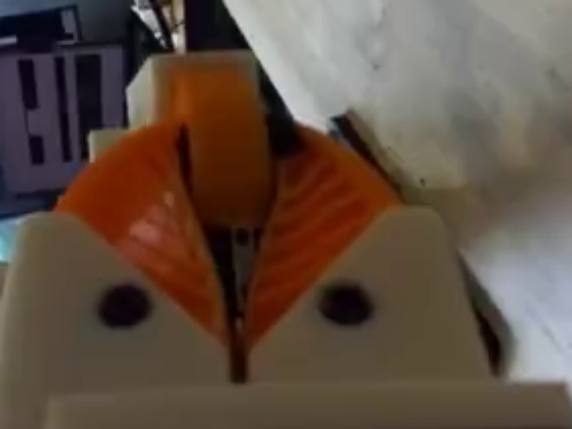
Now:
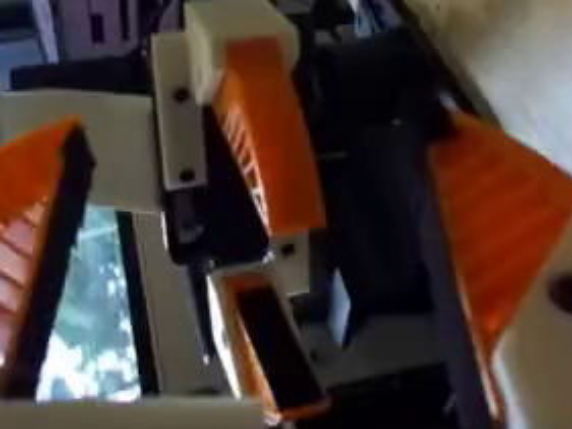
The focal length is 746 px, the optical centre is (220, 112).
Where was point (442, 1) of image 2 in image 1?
[427, 173]
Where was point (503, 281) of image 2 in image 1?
on the gripper
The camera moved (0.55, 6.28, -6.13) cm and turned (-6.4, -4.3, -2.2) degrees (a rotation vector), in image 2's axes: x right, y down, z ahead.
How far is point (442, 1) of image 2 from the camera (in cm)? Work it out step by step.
Match in image 1: (427, 173)
Lens distortion: small
Corrected for the turn = (427, 173) rotated by (6.4, 4.3, 2.2) degrees = (487, 99)
Shift in y = 99 - 1 = 98 px
Pixels from centre = 99 - 112 = -13 px
Depth = (focal length * move down - pixels from centre * move ahead) / shift = (746 * 6.28 - (-13) * (-6.13)) / 98 = (4684.88 - 79.69) / 98 = 4605.19 / 98 = 47.0 cm
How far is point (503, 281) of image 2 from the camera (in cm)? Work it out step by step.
Match in image 1: it moves with the camera, so can't triangulate
Depth ~ 16.5 cm
